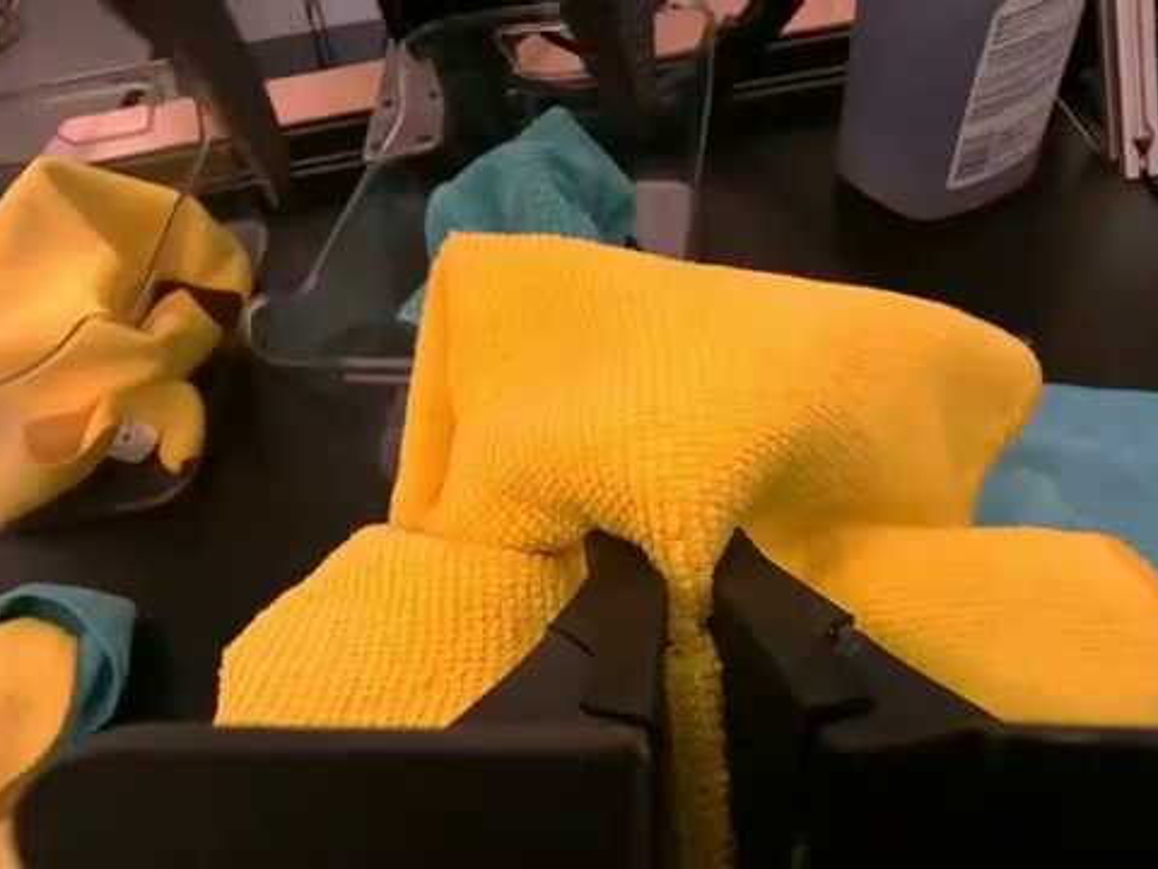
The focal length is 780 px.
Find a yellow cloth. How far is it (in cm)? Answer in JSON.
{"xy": [80, 363], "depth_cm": 34.9}
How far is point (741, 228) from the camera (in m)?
0.454
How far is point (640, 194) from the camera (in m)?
0.479
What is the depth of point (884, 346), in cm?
12.8
